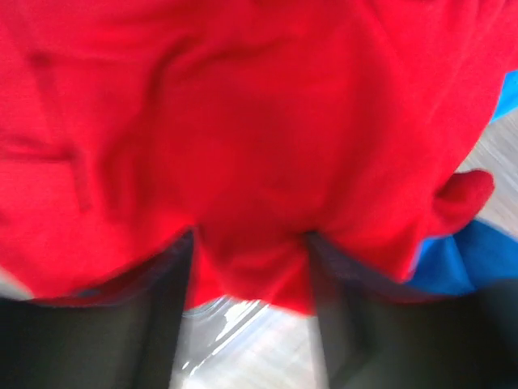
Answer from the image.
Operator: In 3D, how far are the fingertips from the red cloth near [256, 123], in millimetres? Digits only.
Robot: 52
